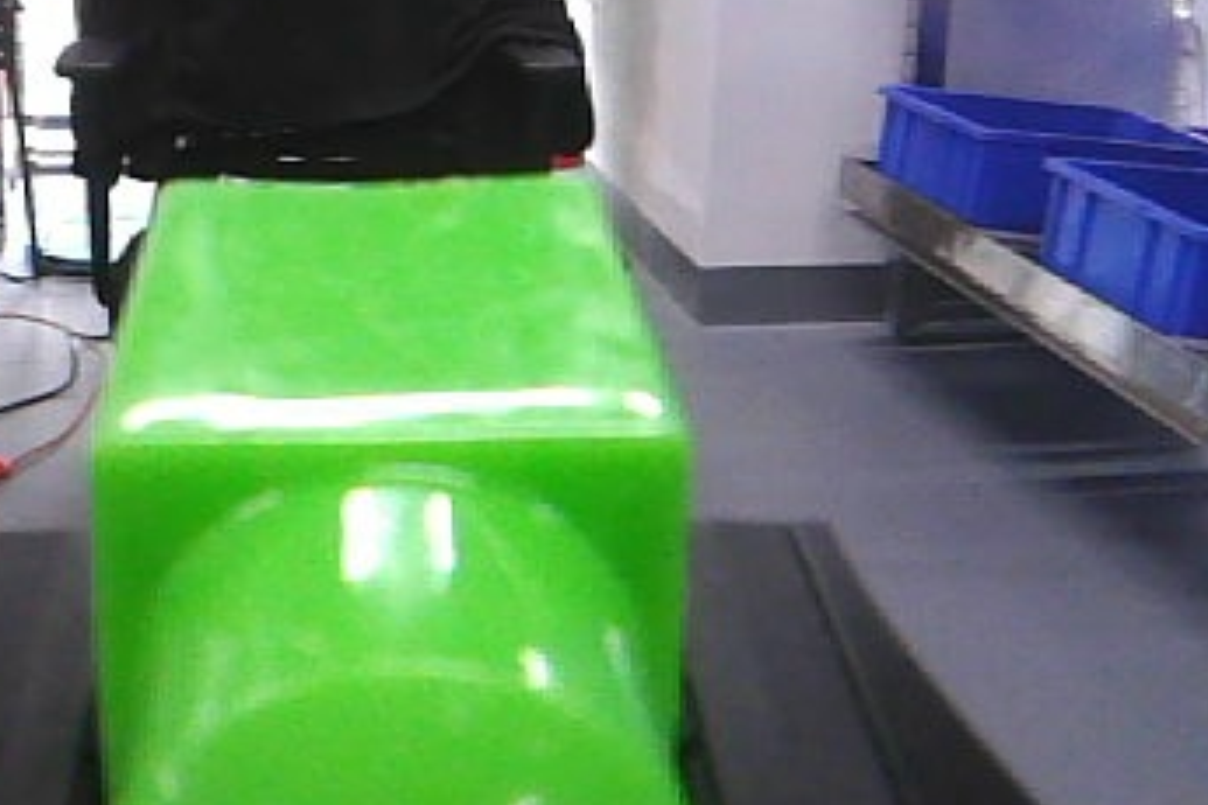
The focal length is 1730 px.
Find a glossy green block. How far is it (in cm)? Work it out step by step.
Location: (390, 449)
Edges: (99, 629), (681, 617)
Apparent span = sqrt((681 - 99)^2 + (629 - 617)^2) = 582 px
Actual span ≈ 3.0 cm
Distance = focal length * actual span / apparent span = 1730 * 3.0 / 582 = 8.9 cm
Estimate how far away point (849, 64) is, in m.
3.424
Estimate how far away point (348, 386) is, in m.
0.092
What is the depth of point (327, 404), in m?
0.090
